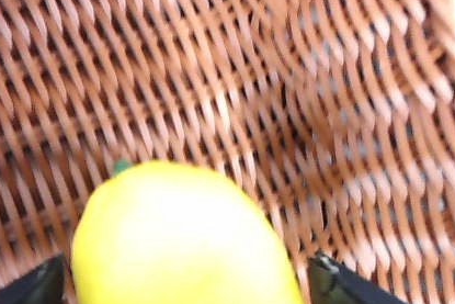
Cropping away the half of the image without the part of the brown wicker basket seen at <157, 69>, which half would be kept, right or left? left
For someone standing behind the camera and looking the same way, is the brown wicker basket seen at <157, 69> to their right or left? left
